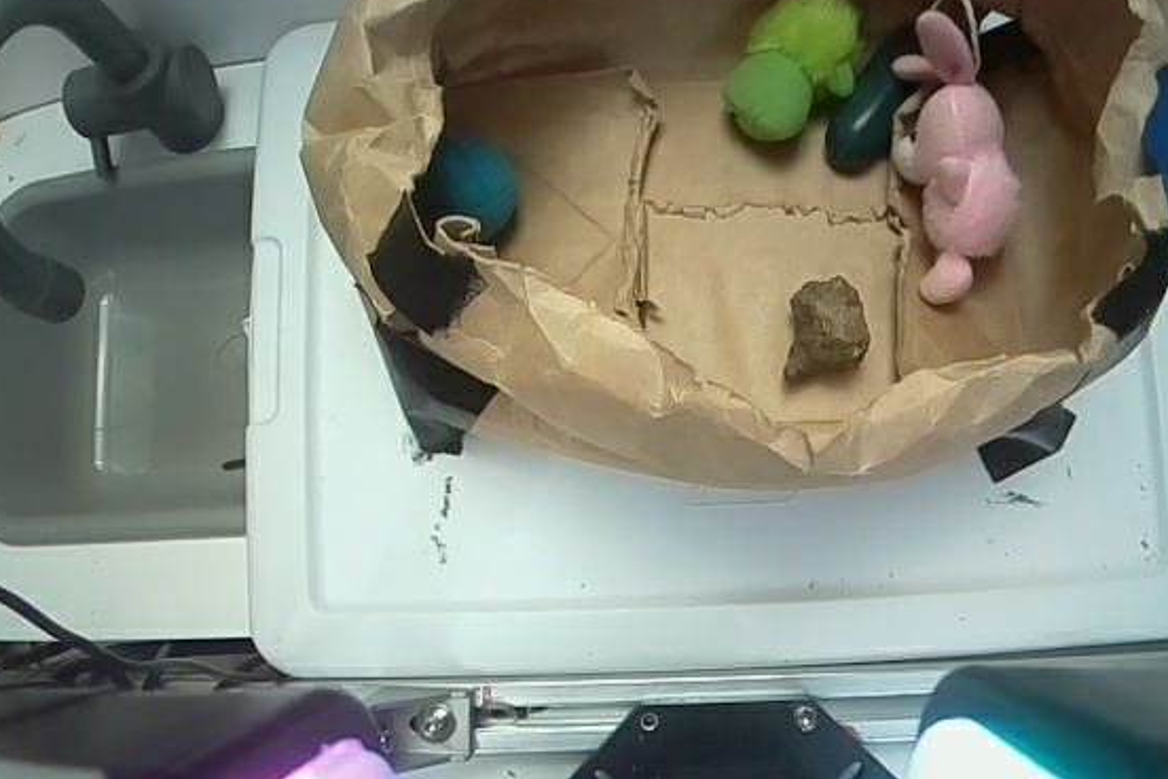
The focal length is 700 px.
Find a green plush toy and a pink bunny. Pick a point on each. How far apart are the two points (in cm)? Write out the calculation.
Green plush toy: at (805, 41), depth ≈ 26.0 cm
Pink bunny: at (955, 149), depth ≈ 24.6 cm
Offset across the image ≈ 7.1 cm
Depth offset = 26.0 - 24.6 = 1.4 cm
Distance = √(offset across the image² + depth offset²) = √(7.1² + 1.4²) = 7.2 cm
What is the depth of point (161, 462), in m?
0.378
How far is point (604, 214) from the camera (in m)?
0.291
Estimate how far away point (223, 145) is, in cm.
33.0
